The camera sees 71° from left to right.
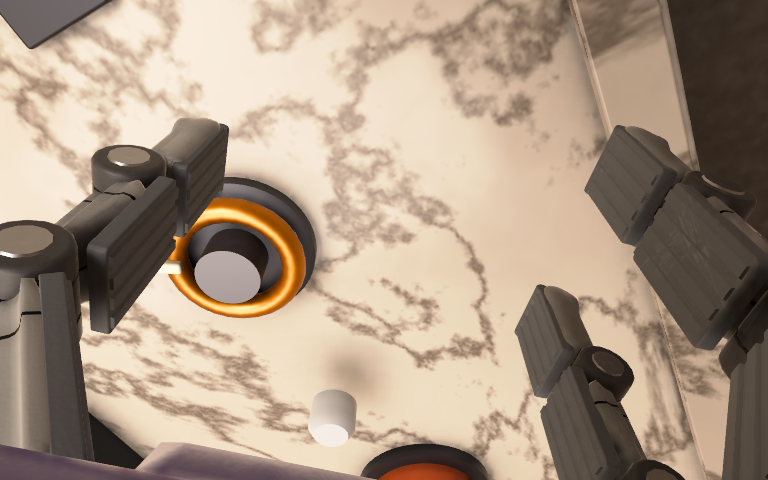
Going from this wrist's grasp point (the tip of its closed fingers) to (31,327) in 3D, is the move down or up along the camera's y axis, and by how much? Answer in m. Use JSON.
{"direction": "down", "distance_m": 0.018}

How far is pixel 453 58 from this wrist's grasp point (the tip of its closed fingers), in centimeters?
14.6

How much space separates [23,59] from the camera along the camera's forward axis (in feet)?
0.874

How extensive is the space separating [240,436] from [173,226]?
347 mm

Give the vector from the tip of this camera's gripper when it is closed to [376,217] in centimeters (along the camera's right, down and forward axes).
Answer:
(-0.8, -0.7, 16.5)

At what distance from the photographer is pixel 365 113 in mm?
279

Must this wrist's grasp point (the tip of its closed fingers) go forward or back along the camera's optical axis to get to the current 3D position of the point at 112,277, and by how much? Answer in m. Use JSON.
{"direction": "back", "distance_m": 0.052}

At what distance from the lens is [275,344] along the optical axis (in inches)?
14.50

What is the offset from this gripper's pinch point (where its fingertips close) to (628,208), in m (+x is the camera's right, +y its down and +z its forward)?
(0.054, -0.002, -0.020)

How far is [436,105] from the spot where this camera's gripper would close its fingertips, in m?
0.145

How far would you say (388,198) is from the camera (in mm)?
305

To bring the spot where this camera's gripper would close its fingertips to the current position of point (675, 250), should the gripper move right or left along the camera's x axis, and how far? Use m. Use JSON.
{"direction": "right", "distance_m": 0.055}

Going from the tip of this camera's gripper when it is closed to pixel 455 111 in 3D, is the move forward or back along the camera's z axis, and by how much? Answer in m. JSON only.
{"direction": "forward", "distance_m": 0.130}

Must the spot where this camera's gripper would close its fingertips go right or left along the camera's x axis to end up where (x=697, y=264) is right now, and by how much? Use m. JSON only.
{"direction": "right", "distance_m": 0.055}

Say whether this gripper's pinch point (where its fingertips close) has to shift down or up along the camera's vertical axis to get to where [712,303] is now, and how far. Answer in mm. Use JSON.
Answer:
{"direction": "down", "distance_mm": 17}

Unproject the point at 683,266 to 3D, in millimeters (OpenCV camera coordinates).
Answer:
(58, 5, 104)

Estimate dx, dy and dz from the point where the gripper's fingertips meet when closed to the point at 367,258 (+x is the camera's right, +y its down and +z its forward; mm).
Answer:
(-14, 17, 181)

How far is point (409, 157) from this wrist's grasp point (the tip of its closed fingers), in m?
0.150

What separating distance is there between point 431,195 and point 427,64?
0.073 meters

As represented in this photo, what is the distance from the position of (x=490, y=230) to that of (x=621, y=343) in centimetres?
13.2
